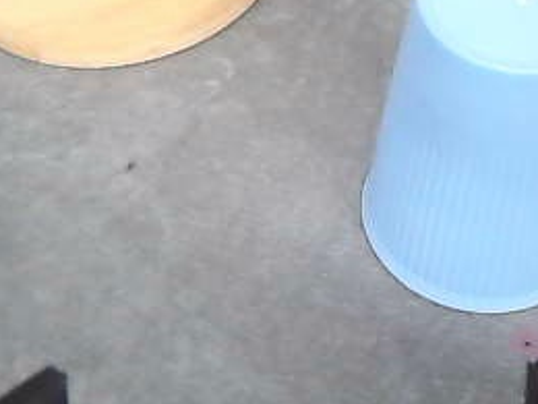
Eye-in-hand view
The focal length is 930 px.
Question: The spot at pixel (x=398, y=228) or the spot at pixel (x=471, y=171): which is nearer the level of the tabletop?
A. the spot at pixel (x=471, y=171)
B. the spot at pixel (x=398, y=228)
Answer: B

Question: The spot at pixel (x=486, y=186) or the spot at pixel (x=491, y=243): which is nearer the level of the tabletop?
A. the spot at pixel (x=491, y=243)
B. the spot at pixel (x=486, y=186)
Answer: A

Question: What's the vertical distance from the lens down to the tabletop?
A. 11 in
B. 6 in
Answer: A

